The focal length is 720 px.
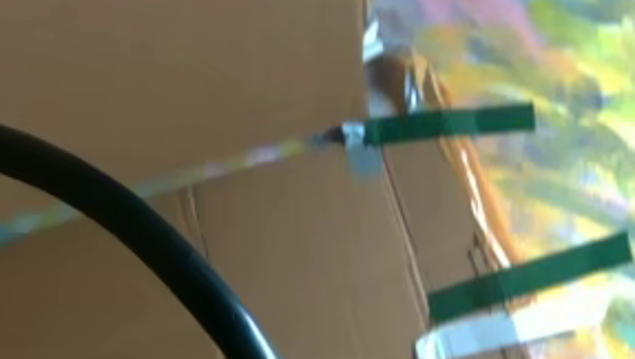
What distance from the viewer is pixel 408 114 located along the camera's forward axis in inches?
45.10

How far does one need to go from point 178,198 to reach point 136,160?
5.59 inches

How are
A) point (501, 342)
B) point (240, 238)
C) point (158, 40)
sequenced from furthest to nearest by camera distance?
1. point (240, 238)
2. point (501, 342)
3. point (158, 40)

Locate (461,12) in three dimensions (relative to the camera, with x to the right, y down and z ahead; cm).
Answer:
(23.4, -27.1, 118.5)

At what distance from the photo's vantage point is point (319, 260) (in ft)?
3.601

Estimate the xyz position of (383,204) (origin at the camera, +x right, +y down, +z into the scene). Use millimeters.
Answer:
(102, 40, 1111)

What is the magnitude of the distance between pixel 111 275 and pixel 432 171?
52.6cm

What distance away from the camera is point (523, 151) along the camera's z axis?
1.118 meters

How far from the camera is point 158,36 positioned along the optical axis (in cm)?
72.2

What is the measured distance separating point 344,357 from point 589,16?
0.669 m

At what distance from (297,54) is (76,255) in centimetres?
53.3

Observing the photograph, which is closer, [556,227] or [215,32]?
[215,32]

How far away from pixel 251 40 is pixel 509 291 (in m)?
0.555

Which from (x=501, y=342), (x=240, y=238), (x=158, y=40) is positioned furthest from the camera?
(x=240, y=238)

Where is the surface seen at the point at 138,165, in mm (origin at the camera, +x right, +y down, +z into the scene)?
(-259, -20, 1040)

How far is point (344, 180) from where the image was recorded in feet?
3.694

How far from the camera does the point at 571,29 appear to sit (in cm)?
116.5

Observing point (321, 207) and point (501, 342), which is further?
point (321, 207)

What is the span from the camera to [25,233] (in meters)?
1.150

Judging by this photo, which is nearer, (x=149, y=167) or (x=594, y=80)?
(x=149, y=167)

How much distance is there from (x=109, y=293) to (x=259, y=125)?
362 mm

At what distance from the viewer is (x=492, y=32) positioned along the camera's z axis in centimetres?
117.3

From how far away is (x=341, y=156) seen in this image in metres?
1.136
